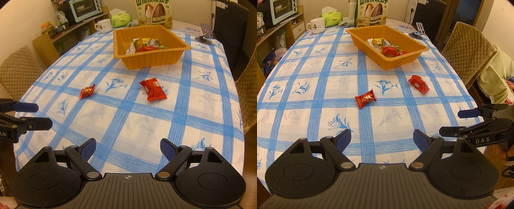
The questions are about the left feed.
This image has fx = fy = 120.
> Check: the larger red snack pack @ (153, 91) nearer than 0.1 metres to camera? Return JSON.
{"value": false}
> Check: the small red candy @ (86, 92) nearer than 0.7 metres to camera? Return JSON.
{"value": true}
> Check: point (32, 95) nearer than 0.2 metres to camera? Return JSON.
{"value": false}
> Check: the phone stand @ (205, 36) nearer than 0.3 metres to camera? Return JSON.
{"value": false}
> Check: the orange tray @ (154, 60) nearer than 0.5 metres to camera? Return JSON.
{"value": true}
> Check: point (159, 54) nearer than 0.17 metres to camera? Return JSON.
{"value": false}
